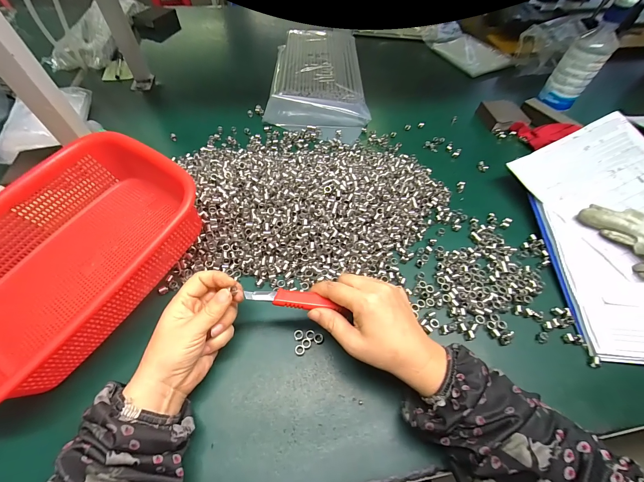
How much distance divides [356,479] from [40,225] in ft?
1.539

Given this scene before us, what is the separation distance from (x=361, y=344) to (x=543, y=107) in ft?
2.122

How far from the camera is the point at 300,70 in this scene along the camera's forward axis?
2.042 ft

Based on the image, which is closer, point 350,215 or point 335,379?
point 335,379

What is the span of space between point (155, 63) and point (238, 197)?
562 millimetres

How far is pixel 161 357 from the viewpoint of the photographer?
9.40 inches

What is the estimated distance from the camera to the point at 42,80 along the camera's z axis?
1.080ft

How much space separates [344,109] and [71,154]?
0.425 metres

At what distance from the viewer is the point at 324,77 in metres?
0.599

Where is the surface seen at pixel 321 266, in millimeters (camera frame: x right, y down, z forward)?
(0, 34, 368)

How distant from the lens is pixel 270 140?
20.74 inches

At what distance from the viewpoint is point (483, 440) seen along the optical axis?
21.6 cm

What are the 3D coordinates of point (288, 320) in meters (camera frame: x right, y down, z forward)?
(-0.041, 0.096, 0.335)

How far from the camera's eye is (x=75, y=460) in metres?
0.205

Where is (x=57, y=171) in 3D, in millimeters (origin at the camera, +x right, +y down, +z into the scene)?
(-331, -87, 347)

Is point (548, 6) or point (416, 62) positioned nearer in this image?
point (416, 62)

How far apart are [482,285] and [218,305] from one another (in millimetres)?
320

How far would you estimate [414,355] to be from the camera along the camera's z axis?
237mm

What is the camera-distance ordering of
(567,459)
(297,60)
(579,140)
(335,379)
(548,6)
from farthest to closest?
1. (548,6)
2. (297,60)
3. (579,140)
4. (335,379)
5. (567,459)

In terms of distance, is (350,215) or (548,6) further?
(548,6)

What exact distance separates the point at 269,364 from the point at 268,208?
0.641 ft

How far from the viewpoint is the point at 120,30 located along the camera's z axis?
55.8 cm

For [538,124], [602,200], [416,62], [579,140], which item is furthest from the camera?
[416,62]
